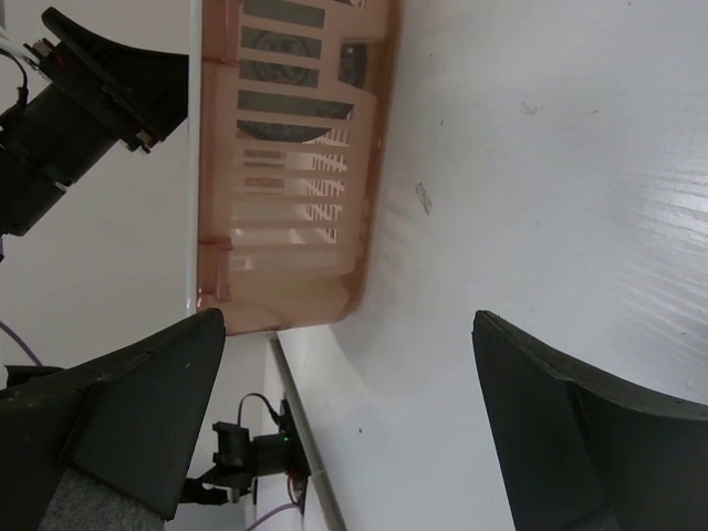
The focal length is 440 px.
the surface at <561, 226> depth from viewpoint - 8.0in
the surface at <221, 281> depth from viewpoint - 14.0in
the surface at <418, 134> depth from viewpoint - 13.3in
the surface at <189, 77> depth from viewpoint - 12.0in
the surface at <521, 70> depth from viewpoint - 9.0in
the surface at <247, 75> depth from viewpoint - 12.6in
